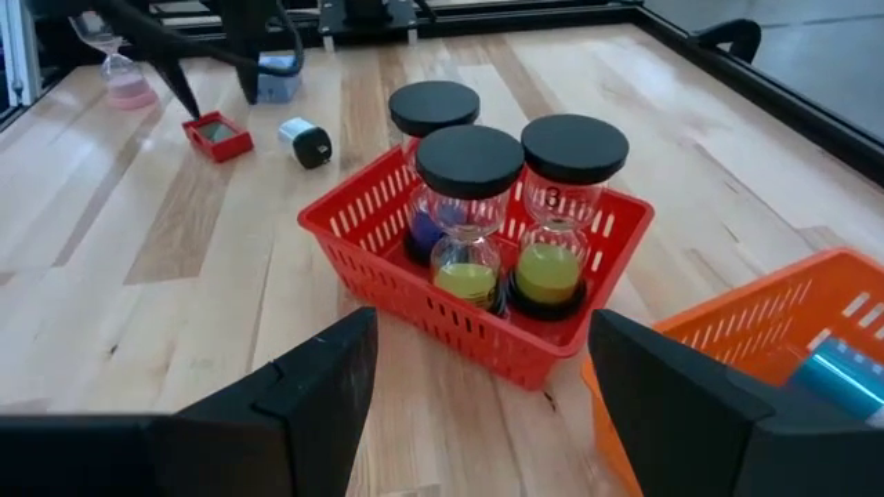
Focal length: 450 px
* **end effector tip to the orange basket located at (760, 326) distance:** 0.17 m
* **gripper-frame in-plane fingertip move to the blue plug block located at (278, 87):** 0.18 m left, 0.05 m up
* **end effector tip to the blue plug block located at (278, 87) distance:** 0.43 m
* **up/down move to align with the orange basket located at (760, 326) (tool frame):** 0.05 m down
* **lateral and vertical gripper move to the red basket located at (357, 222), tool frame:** 0.06 m left, 0.02 m down
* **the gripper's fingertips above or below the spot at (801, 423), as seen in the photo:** above
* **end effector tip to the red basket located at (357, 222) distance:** 0.17 m
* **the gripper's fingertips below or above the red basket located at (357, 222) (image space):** below
